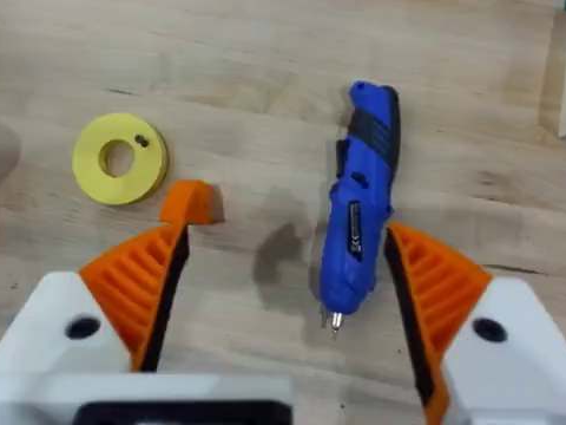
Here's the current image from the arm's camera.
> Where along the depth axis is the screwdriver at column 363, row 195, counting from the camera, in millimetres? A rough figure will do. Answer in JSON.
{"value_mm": 365}
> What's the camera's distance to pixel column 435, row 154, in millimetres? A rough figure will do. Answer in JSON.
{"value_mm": 403}
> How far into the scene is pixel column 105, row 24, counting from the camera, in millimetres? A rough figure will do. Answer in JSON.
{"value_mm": 436}
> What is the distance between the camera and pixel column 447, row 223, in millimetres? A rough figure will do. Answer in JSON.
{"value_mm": 398}
